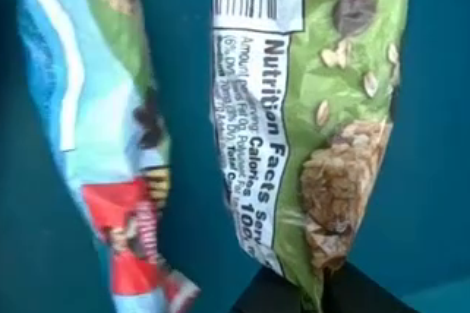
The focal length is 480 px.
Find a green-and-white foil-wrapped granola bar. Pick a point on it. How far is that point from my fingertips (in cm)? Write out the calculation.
Where the fingertips would meet: at (298, 263), depth ~ 11.0 cm
Green-and-white foil-wrapped granola bar: at (316, 103), depth ~ 7.8 cm
Forward = object depth - fingertip depth = 7.8 - 11.0 = -3.2 cm
Right of the fingertips ~ 0.0 cm
Down from the fingertips ~ -3.2 cm
Straight-line distance = sqrt(forward**2 + right**2 + down**2) = sqrt((-3.2)**2 + 0.0**2 + (-3.2)**2) = 4.5 cm
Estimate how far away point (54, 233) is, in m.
0.15
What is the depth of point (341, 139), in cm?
7.9
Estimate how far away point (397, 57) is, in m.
0.08
